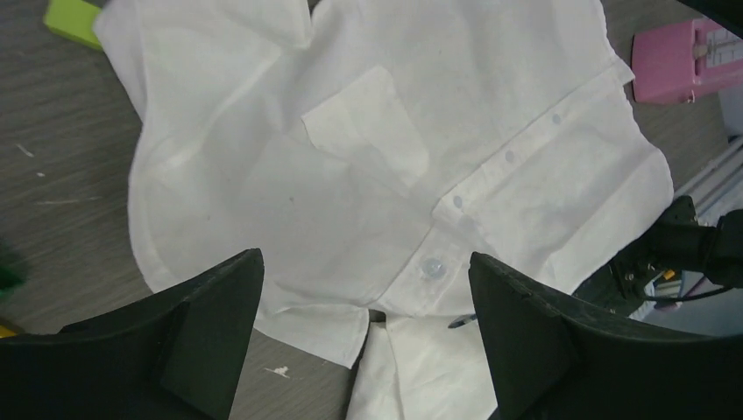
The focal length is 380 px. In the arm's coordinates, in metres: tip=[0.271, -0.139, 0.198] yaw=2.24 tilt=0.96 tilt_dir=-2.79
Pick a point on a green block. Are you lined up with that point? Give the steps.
Green block: at (73, 22)
Where the gripper would land if it went straight down: (296, 241)
Error right in the image ~ -0.138 m
Error up in the image ~ 0.146 m
Image right, in the arm's axes = (cos(yaw), sin(yaw)) = (cos(2.24), sin(2.24)) = (-0.620, 0.784)
Image up, in the arm's axes = (-sin(yaw), cos(yaw)) = (-0.784, -0.620)
Move = error right * image right + error up * image up = -0.138 * (-0.620, 0.784) + 0.146 * (-0.784, -0.620) = (-0.029, -0.199) m
Goal = tip + move = (0.271, -0.139) + (-0.029, -0.199) = (0.242, -0.338) m
Distance to move = sqrt((-0.029)**2 + (-0.199)**2) = 0.201 m
Lined up (within 0.02 m)? 0.201 >= 0.02, so no
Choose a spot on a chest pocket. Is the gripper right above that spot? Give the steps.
Chest pocket: at (359, 126)
Where the gripper would land if it went straight down: (296, 241)
Error right in the image ~ 0.068 m
Error up in the image ~ 0.095 m
Image right, in the arm's axes = (cos(yaw), sin(yaw)) = (cos(2.24), sin(2.24)) = (-0.620, 0.784)
Image up, in the arm's axes = (-sin(yaw), cos(yaw)) = (-0.784, -0.620)
Move = error right * image right + error up * image up = 0.068 * (-0.620, 0.784) + 0.095 * (-0.784, -0.620) = (-0.117, -0.006) m
Goal = tip + move = (0.271, -0.139) + (-0.117, -0.006) = (0.154, -0.145) m
Distance to move = sqrt((-0.117)**2 + (-0.006)**2) = 0.117 m
Lined up (within 0.02 m)? 0.117 >= 0.02, so no
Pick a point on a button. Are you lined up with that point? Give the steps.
Button: at (435, 269)
Where the gripper would land if it went straight down: (296, 241)
Error right in the image ~ 0.079 m
Error up in the image ~ -0.018 m
Image right, in the arm's axes = (cos(yaw), sin(yaw)) = (cos(2.24), sin(2.24)) = (-0.620, 0.784)
Image up, in the arm's axes = (-sin(yaw), cos(yaw)) = (-0.784, -0.620)
Move = error right * image right + error up * image up = 0.079 * (-0.620, 0.784) + (-0.018) * (-0.784, -0.620) = (-0.035, 0.073) m
Goal = tip + move = (0.271, -0.139) + (-0.035, 0.073) = (0.236, -0.066) m
Distance to move = sqrt((-0.035)**2 + 0.073**2) = 0.081 m
Lined up (within 0.02 m)? 0.081 >= 0.02, so no
